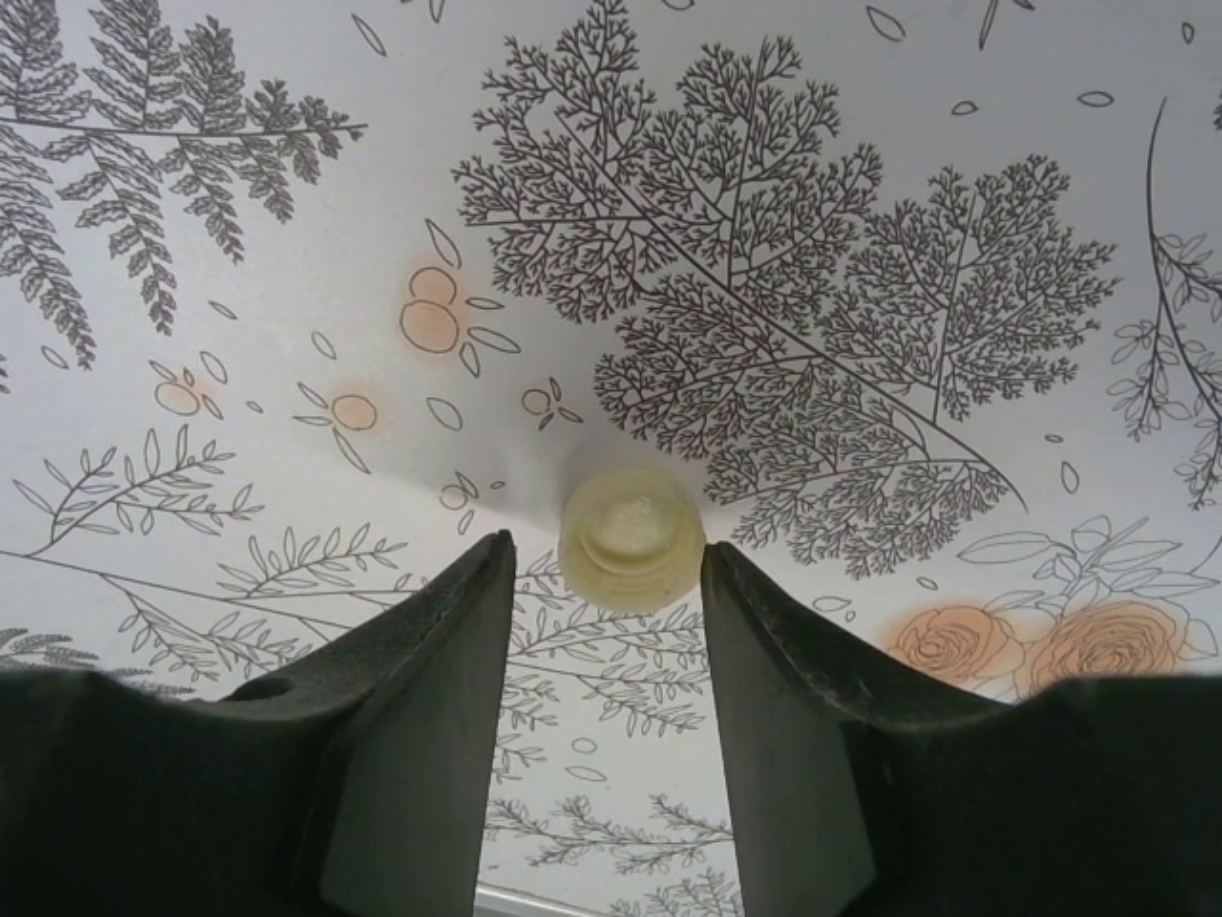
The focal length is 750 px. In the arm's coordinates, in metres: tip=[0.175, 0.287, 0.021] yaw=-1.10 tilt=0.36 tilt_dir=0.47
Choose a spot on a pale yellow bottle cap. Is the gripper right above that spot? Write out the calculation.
Pale yellow bottle cap: pixel (631, 553)
Going straight down, the gripper lands at: (606, 527)
Gap right in the picture ~ 0.005 m
Gap up in the picture ~ -0.006 m
Picture right, in the arm's axes = (cos(yaw), sin(yaw)) = (cos(-1.10), sin(-1.10)) = (0.454, -0.891)
Picture up, in the arm's axes = (-sin(yaw), cos(yaw)) = (0.891, 0.454)
Move = gap right * picture right + gap up * picture up = 0.005 * (0.454, -0.891) + (-0.006) * (0.891, 0.454) = (-0.003, -0.007) m
New position = tip + move = (0.175, 0.287) + (-0.003, -0.007) = (0.172, 0.280) m
Distance to move = sqrt((-0.003)**2 + (-0.007)**2) = 0.008 m
Lined up (within 0.02 m)? 0.008 < 0.02, so yes
